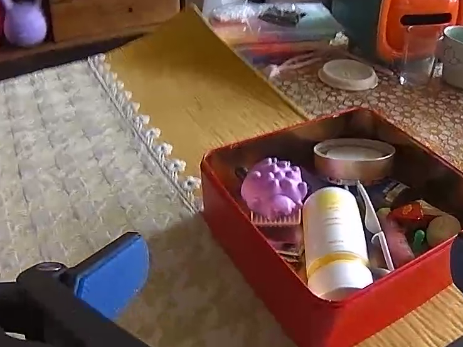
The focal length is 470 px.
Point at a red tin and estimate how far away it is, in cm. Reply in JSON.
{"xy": [342, 308], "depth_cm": 26.1}
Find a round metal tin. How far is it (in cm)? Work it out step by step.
Location: (354, 158)
Edge pixels: (314, 159), (393, 162)
Size in the image = √((393 − 314)² + (162 − 159)²) = 79 px
Actual size ≈ 7.0 cm
Distance from the camera = focal length × actual size ÷ size in the image = 470 × 7.0 ÷ 79 = 41.6 cm
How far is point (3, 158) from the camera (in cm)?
45.0
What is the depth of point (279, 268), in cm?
28.7
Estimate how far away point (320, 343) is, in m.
0.279
